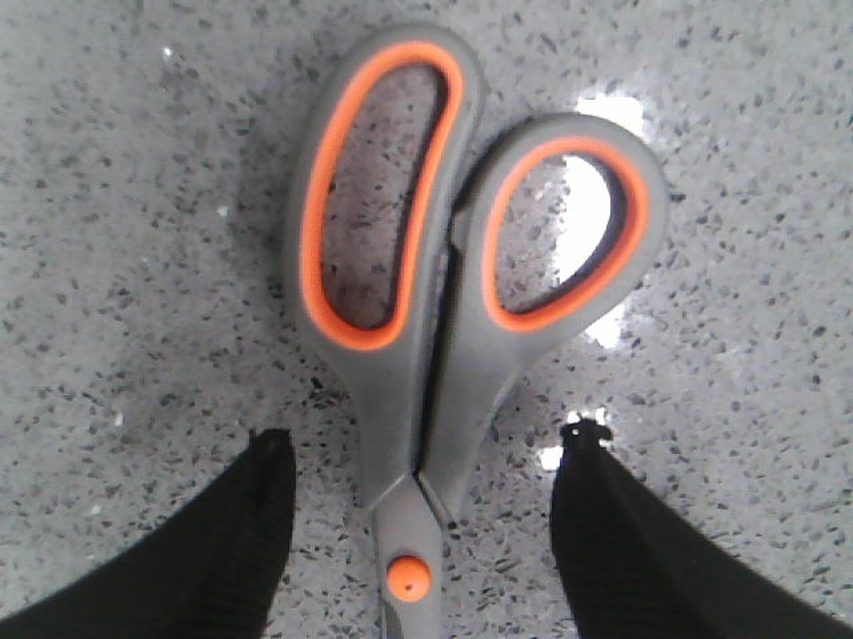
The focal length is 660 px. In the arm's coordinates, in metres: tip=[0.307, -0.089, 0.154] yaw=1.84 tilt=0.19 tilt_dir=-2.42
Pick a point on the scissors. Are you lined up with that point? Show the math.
Scissors: at (428, 389)
Where the gripper would land: (434, 417)
Gap right in the picture ≈ -0.002 m
Gap up in the picture ≈ 0.006 m
Picture right, in the arm's axes = (cos(yaw), sin(yaw)) = (cos(1.84), sin(1.84)) = (-0.266, 0.964)
Picture up, in the arm's axes = (-sin(yaw), cos(yaw)) = (-0.964, -0.266)
Move = gap right × picture right + gap up × picture up = -0.002 × (-0.266, 0.964) + 0.006 × (-0.964, -0.266) = (-0.005, -0.004) m
Target = tip + move = (0.307, -0.089) + (-0.005, -0.004) = (0.302, -0.093) m
Length of the move = √((-0.005)² + (-0.004)²) = 0.006 m
Lined up (within 0.02 m)? 0.006 < 0.02, so yes
